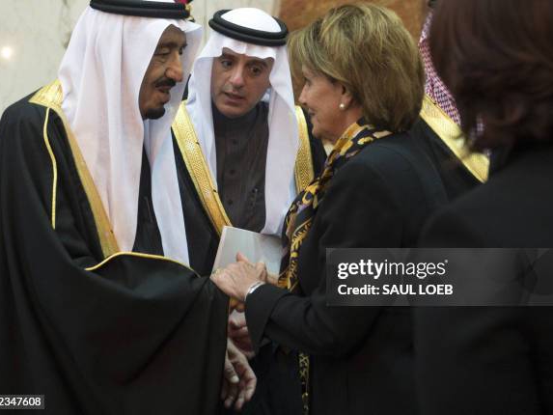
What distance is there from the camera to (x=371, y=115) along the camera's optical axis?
2.39 meters

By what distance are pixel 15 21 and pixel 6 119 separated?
3597mm

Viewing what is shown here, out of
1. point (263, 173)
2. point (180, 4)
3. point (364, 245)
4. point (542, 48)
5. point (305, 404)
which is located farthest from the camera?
point (263, 173)

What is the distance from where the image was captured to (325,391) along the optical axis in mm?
2389

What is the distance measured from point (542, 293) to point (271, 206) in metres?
2.46

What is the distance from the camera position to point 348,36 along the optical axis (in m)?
2.42

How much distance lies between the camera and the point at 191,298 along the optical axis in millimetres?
2747

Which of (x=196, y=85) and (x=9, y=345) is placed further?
(x=196, y=85)

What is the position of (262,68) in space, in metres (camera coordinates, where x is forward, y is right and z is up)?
(4.04, -0.06, 0.64)

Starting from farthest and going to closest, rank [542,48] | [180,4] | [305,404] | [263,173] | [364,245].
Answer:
[263,173] > [180,4] > [305,404] > [364,245] > [542,48]

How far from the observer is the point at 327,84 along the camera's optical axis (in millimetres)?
2487

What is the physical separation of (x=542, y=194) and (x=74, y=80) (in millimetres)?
2068

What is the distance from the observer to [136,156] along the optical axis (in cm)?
305

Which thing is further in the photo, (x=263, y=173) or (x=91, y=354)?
(x=263, y=173)

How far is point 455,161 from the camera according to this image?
2678mm

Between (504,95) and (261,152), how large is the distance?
2672 mm

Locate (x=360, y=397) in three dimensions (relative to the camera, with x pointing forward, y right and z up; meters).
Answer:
(2.31, 0.22, -0.49)

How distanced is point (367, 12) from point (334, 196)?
561 mm

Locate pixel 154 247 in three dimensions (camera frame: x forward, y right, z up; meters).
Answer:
(3.16, -0.43, -0.14)

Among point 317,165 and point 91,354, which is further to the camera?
point 317,165

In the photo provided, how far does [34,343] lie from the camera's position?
2689 mm

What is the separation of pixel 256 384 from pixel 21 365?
2.82ft

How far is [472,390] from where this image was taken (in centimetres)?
124
